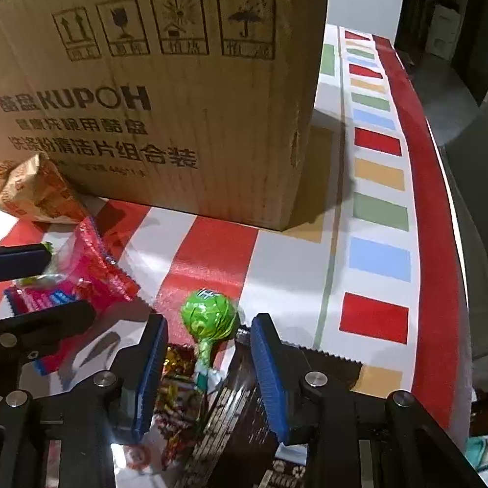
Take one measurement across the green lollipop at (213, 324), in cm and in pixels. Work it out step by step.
True size ~ 2.1 cm
Edge pixels: (191, 334), (235, 316)
Size in the image = sqrt((235 - 191)**2 + (334 - 316)**2) = 48 px
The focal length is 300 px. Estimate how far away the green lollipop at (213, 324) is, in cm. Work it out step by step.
Distance from the camera = focal length * true size / size in the image = 300 * 2.1 / 48 = 13.1 cm
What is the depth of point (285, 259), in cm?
16.4
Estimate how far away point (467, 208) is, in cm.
45.6
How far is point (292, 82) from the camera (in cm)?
8.7
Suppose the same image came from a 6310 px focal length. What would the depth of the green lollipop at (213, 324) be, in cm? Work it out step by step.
Distance from the camera = focal length * true size / size in the image = 6310 * 2.1 / 48 = 276.1 cm
